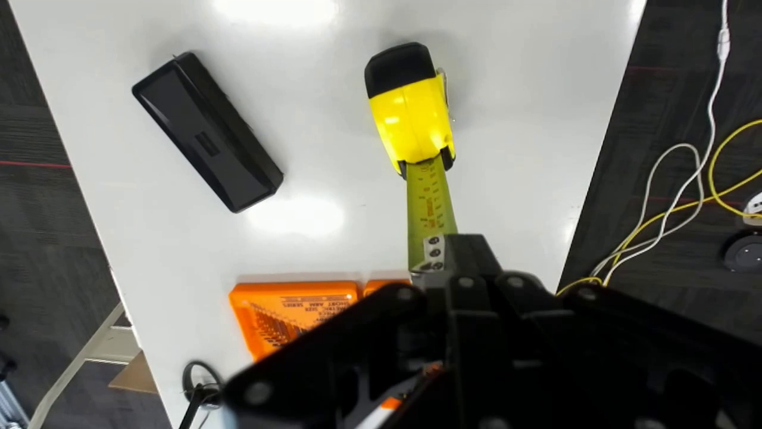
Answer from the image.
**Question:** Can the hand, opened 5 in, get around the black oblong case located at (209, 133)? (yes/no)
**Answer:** Yes

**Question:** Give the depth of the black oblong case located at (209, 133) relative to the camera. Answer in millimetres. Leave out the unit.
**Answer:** 330

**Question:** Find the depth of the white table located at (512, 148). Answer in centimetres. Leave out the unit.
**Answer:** 35.3

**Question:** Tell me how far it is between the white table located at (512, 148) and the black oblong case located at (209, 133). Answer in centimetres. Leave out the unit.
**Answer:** 23.7

